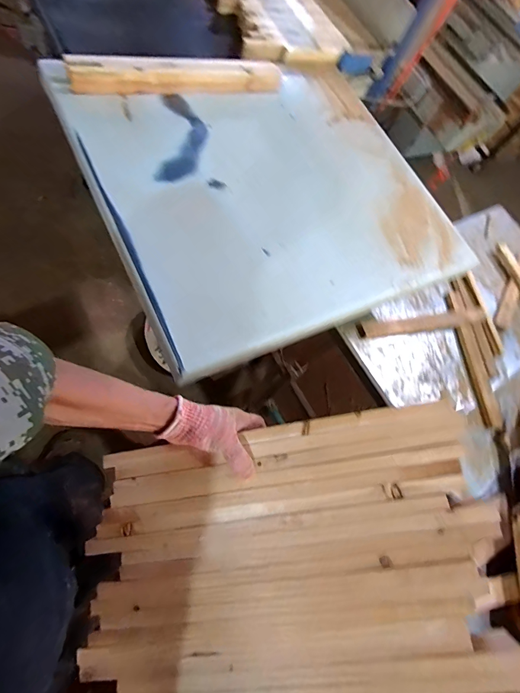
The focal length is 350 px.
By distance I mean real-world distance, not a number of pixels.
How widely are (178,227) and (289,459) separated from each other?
53.2 centimetres

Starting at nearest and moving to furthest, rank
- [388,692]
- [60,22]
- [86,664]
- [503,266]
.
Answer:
[388,692], [86,664], [60,22], [503,266]

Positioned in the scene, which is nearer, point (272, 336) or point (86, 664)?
point (86, 664)

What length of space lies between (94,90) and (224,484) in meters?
0.896

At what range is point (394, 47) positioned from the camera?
120.6 centimetres

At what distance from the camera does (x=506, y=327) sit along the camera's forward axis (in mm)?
1259

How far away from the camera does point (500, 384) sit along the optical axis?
115.8cm

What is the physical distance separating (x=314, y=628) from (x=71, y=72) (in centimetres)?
111.1

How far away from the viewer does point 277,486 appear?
1.585 feet

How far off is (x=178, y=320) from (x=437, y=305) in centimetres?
96.6

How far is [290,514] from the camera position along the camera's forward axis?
473mm

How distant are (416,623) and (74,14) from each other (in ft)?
5.435

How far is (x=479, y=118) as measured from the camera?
5.629 feet

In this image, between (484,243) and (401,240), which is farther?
(484,243)

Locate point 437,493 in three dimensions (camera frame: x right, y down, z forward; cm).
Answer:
(22.7, 18.7, 44.9)

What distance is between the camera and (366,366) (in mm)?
1047

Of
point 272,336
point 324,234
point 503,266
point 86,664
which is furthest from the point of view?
point 503,266

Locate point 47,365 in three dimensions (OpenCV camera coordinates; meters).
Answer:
(-0.214, 0.019, 0.353)

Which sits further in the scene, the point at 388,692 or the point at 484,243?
the point at 484,243

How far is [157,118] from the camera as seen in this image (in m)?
0.841

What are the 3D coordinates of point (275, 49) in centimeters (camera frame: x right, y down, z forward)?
(4.7, -92.0, 108.7)

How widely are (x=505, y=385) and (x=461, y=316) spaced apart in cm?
27.1

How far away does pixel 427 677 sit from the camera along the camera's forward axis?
1.336 feet
